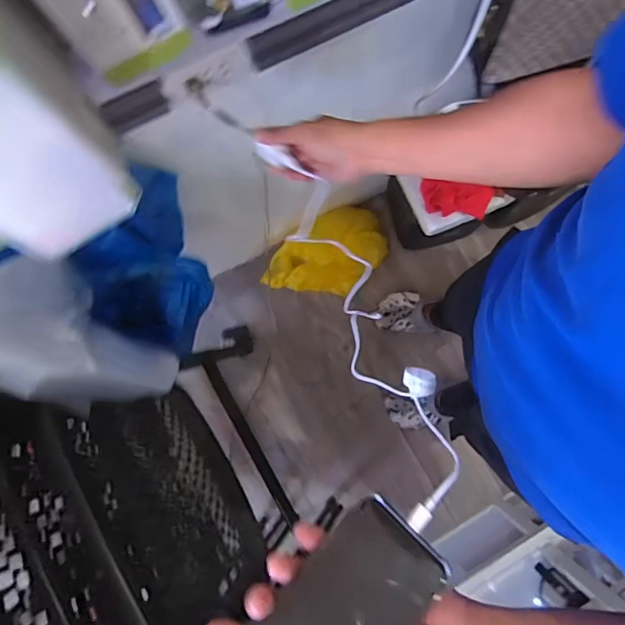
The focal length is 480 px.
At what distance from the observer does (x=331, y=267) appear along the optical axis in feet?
4.17

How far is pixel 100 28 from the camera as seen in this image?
1.232 ft

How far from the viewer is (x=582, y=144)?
0.38 m

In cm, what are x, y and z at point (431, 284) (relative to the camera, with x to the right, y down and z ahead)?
(36.5, -9.3, 142.3)

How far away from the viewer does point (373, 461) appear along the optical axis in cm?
128.9

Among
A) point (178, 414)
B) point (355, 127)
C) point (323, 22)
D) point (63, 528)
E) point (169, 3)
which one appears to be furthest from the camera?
point (178, 414)

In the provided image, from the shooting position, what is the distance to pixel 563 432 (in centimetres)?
26.3

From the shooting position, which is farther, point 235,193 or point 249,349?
point 249,349

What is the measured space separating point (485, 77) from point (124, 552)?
0.91 m

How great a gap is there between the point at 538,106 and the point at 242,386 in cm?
114.9

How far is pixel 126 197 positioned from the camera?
16.39 inches

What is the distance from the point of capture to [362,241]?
1.33 meters

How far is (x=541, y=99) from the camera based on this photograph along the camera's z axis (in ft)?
1.27

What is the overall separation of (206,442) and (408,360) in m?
0.60

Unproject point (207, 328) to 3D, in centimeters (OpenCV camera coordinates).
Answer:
(-28.3, 3.4, 133.7)

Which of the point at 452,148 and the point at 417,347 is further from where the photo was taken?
the point at 417,347

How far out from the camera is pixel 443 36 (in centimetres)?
75.9

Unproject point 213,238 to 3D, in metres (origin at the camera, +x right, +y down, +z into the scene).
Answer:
(-0.229, -0.180, 1.118)

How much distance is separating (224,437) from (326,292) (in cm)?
47.3

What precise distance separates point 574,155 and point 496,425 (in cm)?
24.5

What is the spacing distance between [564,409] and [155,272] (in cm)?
60.9

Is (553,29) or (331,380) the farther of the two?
(331,380)

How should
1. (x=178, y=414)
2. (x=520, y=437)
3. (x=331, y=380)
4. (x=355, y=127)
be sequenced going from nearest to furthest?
(x=520, y=437) < (x=355, y=127) < (x=178, y=414) < (x=331, y=380)
